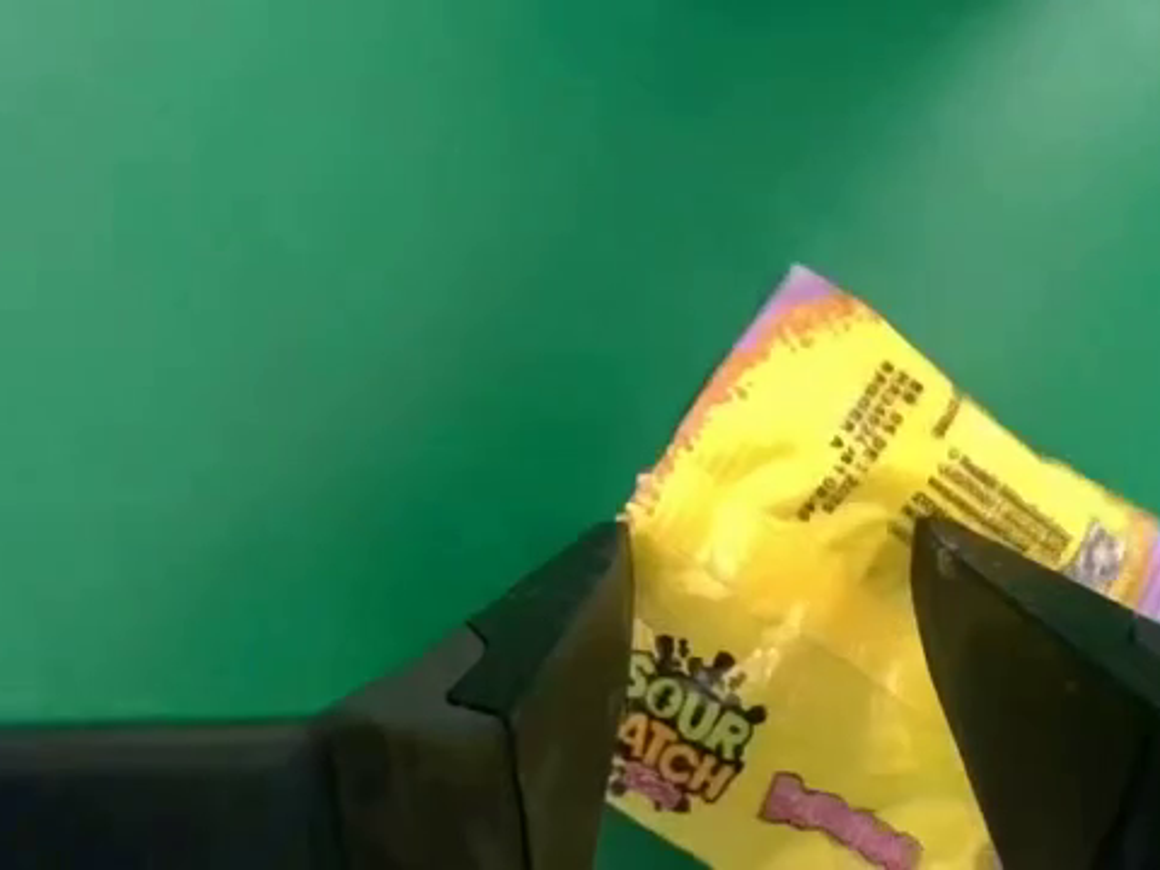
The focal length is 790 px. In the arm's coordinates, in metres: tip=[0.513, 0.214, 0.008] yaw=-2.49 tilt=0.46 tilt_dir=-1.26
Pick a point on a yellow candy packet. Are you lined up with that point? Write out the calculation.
Yellow candy packet: at (890, 602)
Going straight down, the gripper lands at: (768, 564)
Offset right in the image ≈ 0.016 m
Offset up in the image ≈ -0.005 m
Image right, in the arm's axes = (cos(yaw), sin(yaw)) = (cos(-2.49), sin(-2.49)) = (-0.795, -0.606)
Image up, in the arm's axes = (-sin(yaw), cos(yaw)) = (0.606, -0.795)
Move = offset right * image right + offset up * image up = 0.016 * (-0.795, -0.606) + (-0.005) * (0.606, -0.795) = (-0.016, -0.006) m
New position = tip + move = (0.513, 0.214) + (-0.016, -0.006) = (0.497, 0.208) m
Length of the move = sqrt((-0.016)^2 + (-0.006)^2) = 0.017 m
Lined up (within 0.02 m)? 0.017 < 0.02, so yes
